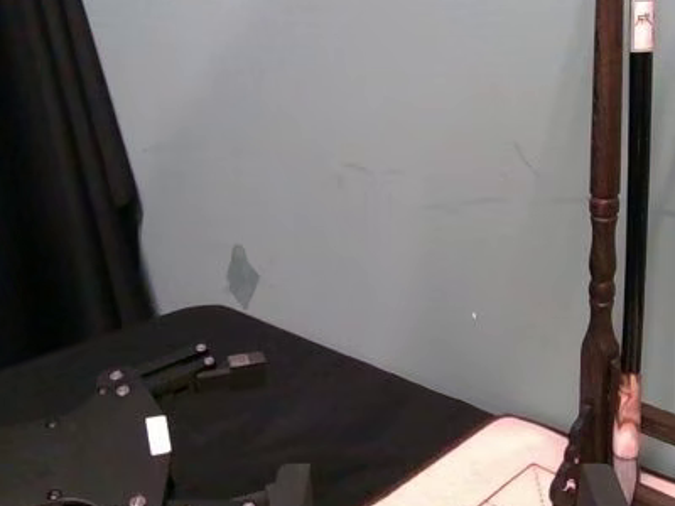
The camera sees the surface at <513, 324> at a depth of 0.480 metres.
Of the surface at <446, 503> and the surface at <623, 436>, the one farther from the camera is the surface at <446, 503>.
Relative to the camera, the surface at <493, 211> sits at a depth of 0.468 metres.
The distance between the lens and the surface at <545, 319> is 0.455 metres.
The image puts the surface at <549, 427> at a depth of 0.471 metres.
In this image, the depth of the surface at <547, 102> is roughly 0.412 metres.
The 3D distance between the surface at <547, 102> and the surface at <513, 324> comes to 0.164 metres.
